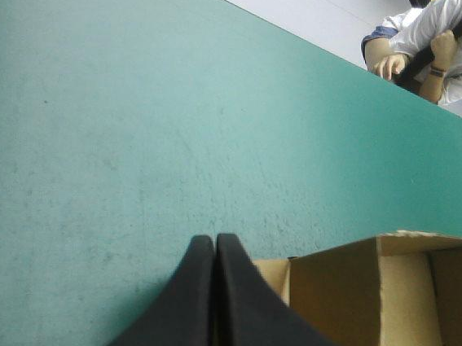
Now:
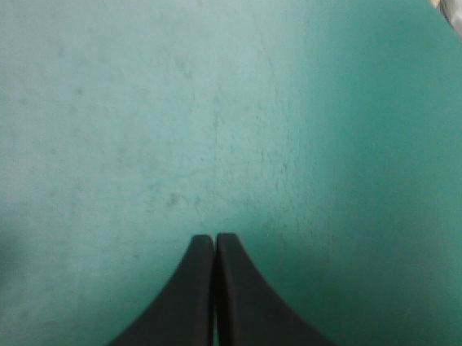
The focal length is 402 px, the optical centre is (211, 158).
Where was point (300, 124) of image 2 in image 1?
[223, 188]
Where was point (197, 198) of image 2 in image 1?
[129, 254]
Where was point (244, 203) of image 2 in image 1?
[174, 254]
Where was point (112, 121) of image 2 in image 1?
[54, 208]
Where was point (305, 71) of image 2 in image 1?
[223, 149]
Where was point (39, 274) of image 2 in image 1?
[4, 314]
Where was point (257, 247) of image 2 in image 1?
hidden
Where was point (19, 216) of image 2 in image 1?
out of view
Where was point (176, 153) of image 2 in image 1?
[108, 223]
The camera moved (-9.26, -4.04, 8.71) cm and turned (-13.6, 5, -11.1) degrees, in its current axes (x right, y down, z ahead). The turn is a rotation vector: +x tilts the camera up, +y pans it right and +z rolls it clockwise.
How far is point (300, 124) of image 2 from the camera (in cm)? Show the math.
Same point in image 1: (223, 188)
Lens distortion: small
Without the rotation = (223, 188) rotated by (13.6, -5, 11.1) degrees = (191, 91)
Shift in x = 191 − 300 = -109 px
Pixels from centre = 191 − 211 = -20 px
Depth = (focal length × move right − pixels from centre × move ahead) ÷ shift = (402 × (-9.26) − (-20) × 8.71) ÷ (-109) = (-3722.52 − (-174.2)) ÷ (-109) = -3548.32 ÷ (-109) = 32.6 cm
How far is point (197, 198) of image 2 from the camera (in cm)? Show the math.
Same point in image 1: (129, 254)
Lens distortion: small
Without the rotation = (129, 254) rotated by (13.6, -5, 11.1) degrees = (86, 138)
Shift in x = 86 − 197 = -111 px
Pixels from centre = 86 − 211 = -125 px
Depth = (focal length × move right − pixels from centre × move ahead) ÷ shift = (402 × (-9.26) − (-125) × 8.71) ÷ (-111) = (-3722.52 − (-1088.75)) ÷ (-111) = -2633.77 ÷ (-111) = 23.7 cm
